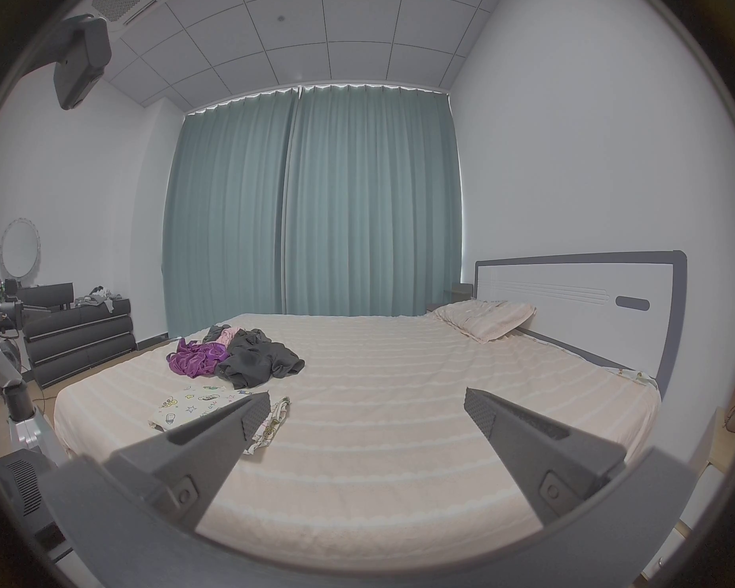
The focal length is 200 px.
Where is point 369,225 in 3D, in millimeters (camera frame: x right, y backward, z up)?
(22, -1840, 636)

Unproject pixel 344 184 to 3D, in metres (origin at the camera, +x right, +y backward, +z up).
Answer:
(-0.215, -1.785, 1.033)

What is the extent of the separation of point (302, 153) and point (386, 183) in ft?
2.94

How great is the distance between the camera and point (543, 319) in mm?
906

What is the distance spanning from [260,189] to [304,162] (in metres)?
0.51

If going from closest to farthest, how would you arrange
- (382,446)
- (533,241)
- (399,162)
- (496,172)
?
1. (382,446)
2. (533,241)
3. (496,172)
4. (399,162)

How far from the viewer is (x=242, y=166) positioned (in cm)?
169.4

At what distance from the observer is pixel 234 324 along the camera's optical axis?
120.2 centimetres

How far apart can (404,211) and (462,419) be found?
1796 millimetres

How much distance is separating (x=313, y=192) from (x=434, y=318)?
1.54 m

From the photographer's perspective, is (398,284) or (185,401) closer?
(185,401)

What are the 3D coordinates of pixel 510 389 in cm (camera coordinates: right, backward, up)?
(43.2, -51.0, -28.8)

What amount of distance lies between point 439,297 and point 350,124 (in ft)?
6.58

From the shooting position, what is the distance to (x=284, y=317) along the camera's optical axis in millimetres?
1489

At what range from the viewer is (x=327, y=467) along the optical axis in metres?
0.29

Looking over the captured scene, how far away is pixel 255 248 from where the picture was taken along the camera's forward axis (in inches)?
70.64

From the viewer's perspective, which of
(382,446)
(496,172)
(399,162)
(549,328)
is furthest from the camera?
(399,162)

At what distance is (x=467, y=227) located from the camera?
1783mm

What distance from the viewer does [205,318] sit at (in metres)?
1.83

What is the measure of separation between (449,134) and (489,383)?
7.842 ft

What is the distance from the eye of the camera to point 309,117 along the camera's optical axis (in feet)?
5.51

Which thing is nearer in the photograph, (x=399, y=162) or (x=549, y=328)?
(x=549, y=328)

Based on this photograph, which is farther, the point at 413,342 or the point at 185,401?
the point at 413,342
